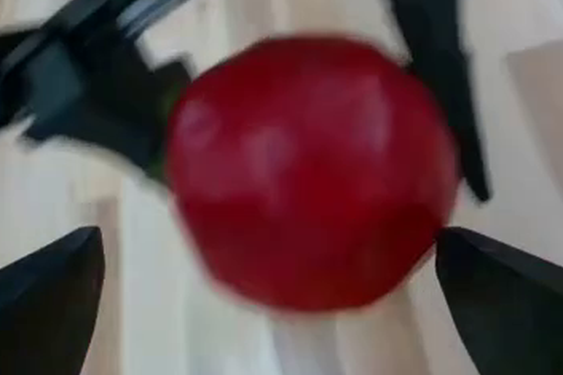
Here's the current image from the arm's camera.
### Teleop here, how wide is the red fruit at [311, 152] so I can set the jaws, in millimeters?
64 mm wide.

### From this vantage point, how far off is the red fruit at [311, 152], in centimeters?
About 10.9 cm from the camera.

